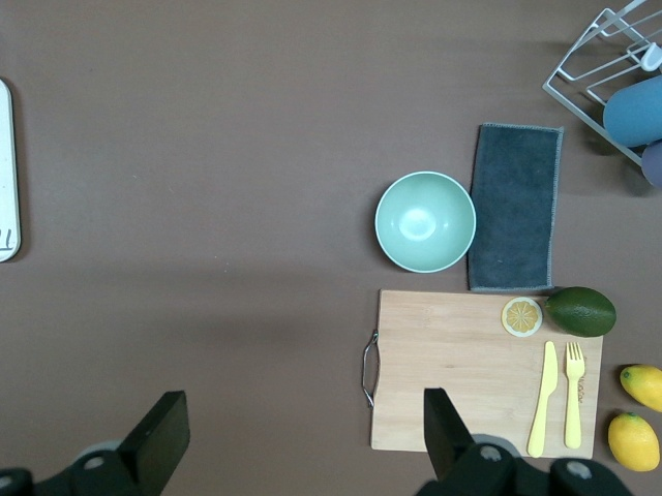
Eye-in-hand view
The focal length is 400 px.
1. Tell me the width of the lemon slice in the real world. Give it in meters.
0.059
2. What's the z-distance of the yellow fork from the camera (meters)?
0.574
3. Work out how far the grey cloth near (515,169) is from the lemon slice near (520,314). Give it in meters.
0.208
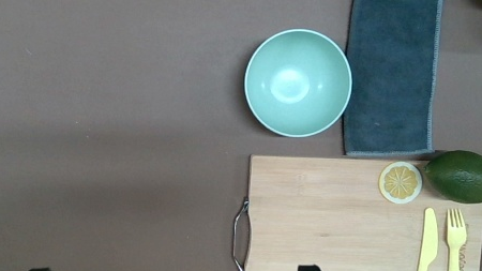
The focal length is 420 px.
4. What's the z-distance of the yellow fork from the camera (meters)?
0.565
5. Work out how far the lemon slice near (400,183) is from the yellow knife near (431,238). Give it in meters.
0.091
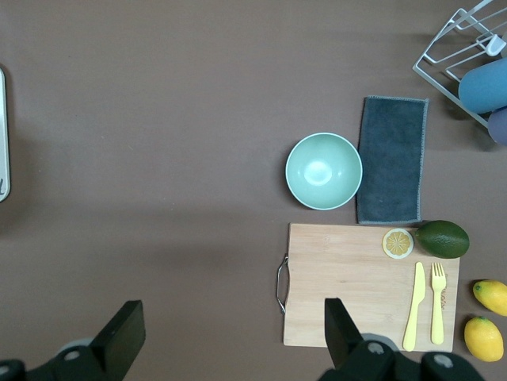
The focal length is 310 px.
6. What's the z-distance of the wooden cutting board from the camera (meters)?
0.578
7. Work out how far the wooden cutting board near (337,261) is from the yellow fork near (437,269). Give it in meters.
0.193
